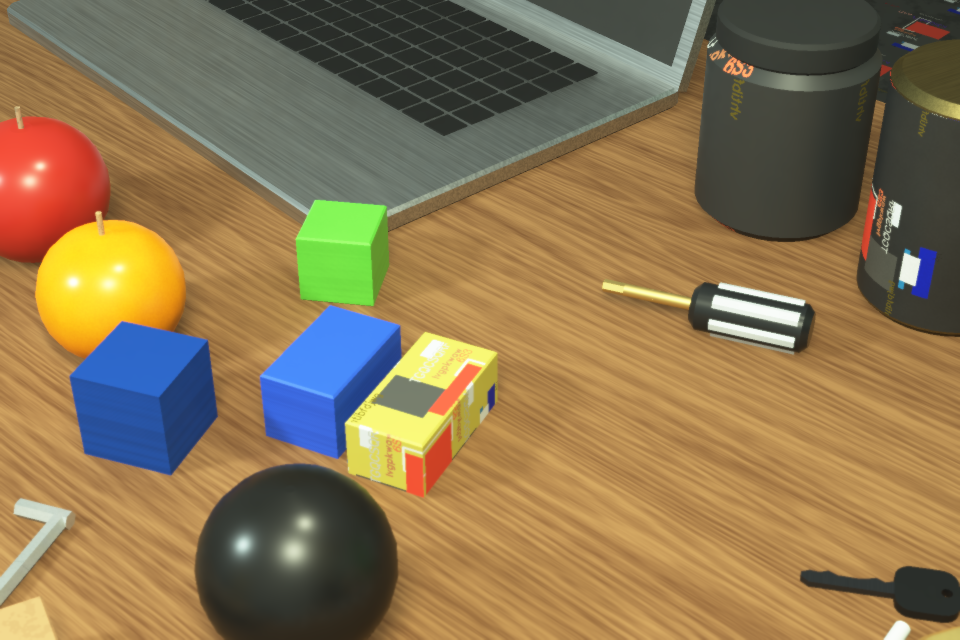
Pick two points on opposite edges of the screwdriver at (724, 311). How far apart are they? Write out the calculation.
True size ≈ 9.4 cm
Edges: (602, 285), (812, 330)
Apparent size = sqrt((812 - 602)^2 + (330 - 285)^2) = 215 px
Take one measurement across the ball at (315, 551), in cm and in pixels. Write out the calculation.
True size ≈ 6.4 cm
Edges: (196, 551), (396, 551)
Apparent size = 396 - 196 = 200 px
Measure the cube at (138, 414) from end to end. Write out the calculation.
True size ≈ 5.4 cm
Edges: (128, 464), (158, 329)
Apparent size = sqrt((158 - 128)^2 + (464 - 329)^2) = 138 px
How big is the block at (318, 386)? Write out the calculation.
True size ≈ 6.1 cm
Edges: (285, 441), (362, 315)
Apparent size = sqrt((362 - 285)^2 + (441 - 315)^2) = 148 px
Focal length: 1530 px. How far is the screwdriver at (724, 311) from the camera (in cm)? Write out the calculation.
Depth = focal length * true size / apparent size = 1530 * 9.4 / 215 = 66.9 cm
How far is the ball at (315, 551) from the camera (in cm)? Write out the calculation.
Depth = focal length * true size / apparent size = 1530 * 6.4 / 200 = 49.0 cm
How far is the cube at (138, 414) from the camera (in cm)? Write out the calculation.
Depth = focal length * true size / apparent size = 1530 * 5.4 / 138 = 59.9 cm
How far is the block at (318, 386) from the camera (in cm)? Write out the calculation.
Depth = focal length * true size / apparent size = 1530 * 6.1 / 148 = 63.1 cm
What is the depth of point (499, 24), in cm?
90.2
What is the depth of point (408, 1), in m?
0.927
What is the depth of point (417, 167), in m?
0.762
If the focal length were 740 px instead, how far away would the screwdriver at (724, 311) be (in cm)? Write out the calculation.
Depth = focal length * true size / apparent size = 740 * 9.4 / 215 = 32.4 cm
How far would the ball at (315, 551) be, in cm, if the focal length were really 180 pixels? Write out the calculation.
Depth = focal length * true size / apparent size = 180 * 6.4 / 200 = 5.8 cm
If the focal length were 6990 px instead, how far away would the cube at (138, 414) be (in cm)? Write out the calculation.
Depth = focal length * true size / apparent size = 6990 * 5.4 / 138 = 273.5 cm
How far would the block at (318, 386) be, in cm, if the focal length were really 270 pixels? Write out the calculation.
Depth = focal length * true size / apparent size = 270 * 6.1 / 148 = 11.1 cm
